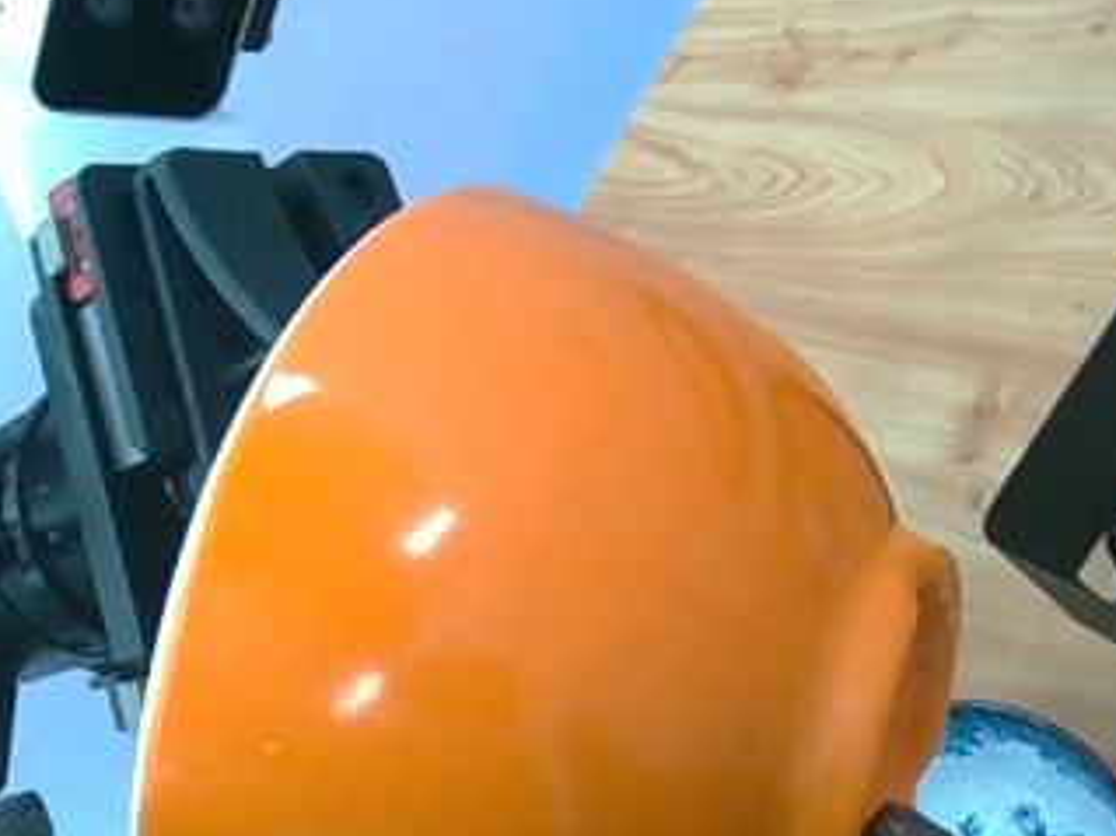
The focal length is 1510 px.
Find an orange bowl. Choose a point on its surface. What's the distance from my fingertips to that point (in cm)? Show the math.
Where the fingertips would meet: pixel (451, 833), depth: about 14.9 cm
Orange bowl: pixel (512, 680), depth: about 12.9 cm
Ahead = object depth - fingertip depth = 12.9 - 14.9 = -2.0 cm
Right of the fingertips: about 0.6 cm
Down from the fingertips: about -1.6 cm
Distance = sqrt(ahead^2 + right^2 + down^2) = sqrt((-2.0)^2 + 0.6^2 + (-1.6)^2) = 2.6 cm
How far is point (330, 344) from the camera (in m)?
0.14
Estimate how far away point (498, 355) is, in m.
0.14
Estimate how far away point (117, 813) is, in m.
0.86
